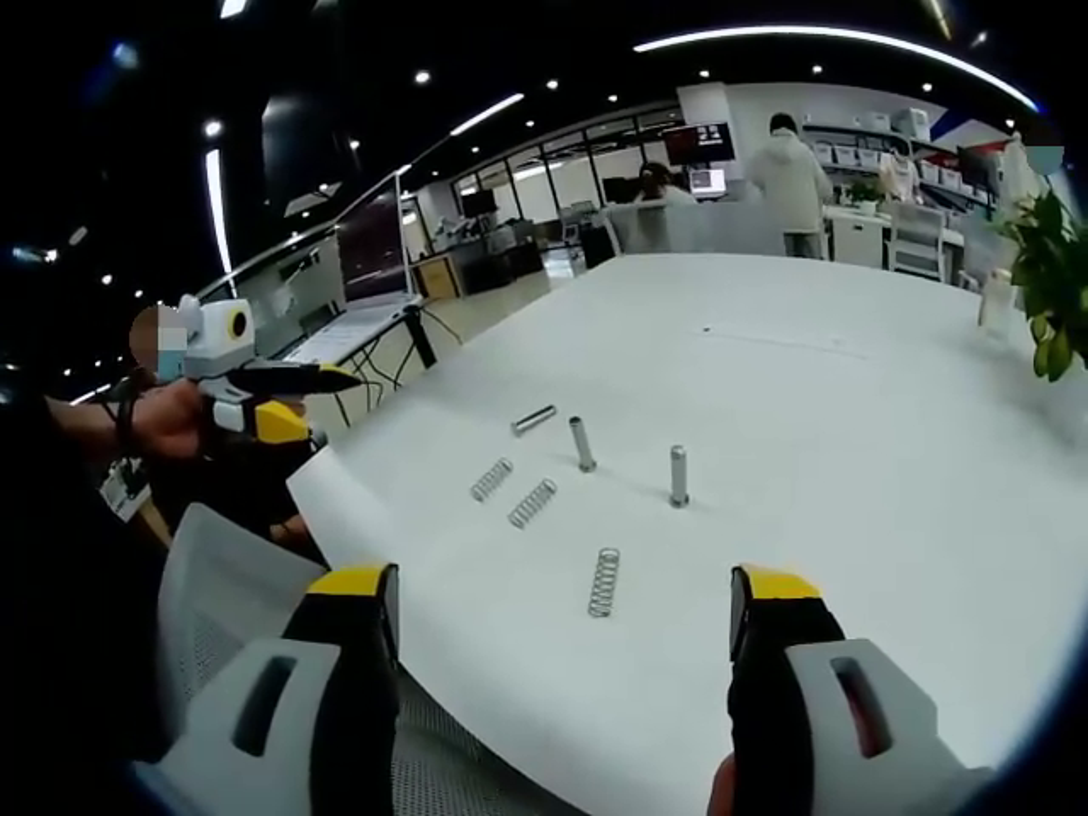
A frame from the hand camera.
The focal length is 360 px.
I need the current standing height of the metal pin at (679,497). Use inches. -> about 2.3 inches
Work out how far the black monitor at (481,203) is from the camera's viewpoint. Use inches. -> about 182.0 inches
